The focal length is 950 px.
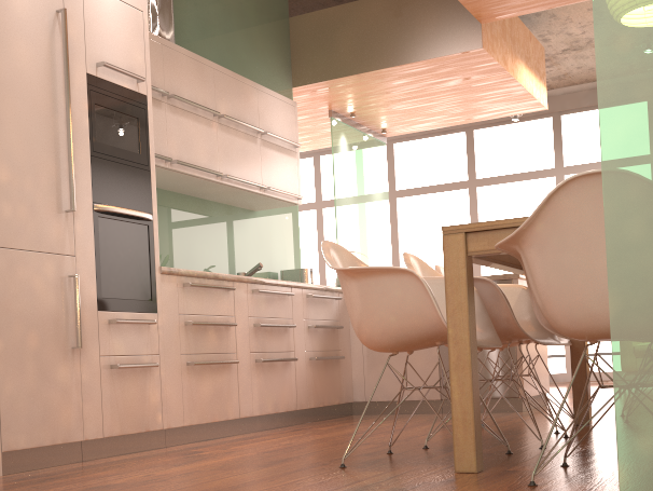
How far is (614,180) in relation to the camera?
5.18 feet

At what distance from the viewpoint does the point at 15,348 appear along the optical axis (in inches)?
146

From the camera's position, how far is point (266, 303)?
566cm

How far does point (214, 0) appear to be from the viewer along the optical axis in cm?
691

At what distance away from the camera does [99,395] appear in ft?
13.6

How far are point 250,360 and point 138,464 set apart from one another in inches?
66.0

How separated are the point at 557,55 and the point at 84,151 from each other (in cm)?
706

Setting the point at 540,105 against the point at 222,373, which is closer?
the point at 222,373

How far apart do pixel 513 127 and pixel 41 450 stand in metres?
8.84

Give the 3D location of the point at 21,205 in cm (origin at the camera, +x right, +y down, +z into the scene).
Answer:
(-125, -17, 384)

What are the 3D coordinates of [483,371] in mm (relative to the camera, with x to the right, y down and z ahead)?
(1027, 833, 6312)

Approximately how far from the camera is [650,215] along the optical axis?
5.09ft

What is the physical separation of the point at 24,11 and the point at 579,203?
2.50 m

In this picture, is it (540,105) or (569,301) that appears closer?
(569,301)

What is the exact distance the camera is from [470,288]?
3181 mm

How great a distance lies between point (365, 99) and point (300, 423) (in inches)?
137

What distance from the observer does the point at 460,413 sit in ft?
10.2

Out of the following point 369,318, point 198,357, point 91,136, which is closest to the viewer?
point 369,318

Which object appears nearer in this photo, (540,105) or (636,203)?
(636,203)

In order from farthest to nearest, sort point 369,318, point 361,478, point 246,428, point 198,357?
point 246,428 > point 198,357 > point 369,318 > point 361,478

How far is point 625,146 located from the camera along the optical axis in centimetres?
158

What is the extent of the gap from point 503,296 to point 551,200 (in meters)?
1.17

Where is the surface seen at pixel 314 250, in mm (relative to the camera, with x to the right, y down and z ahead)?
(-169, 78, 12624)
